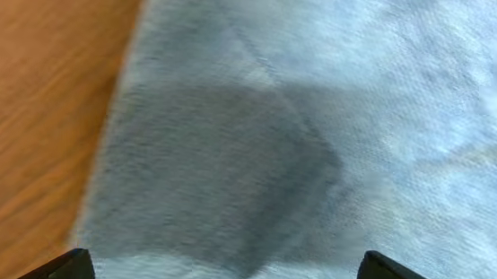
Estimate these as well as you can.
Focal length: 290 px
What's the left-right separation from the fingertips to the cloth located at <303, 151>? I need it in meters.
right: 0.040 meters
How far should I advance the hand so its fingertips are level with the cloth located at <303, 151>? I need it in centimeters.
5.8 centimeters
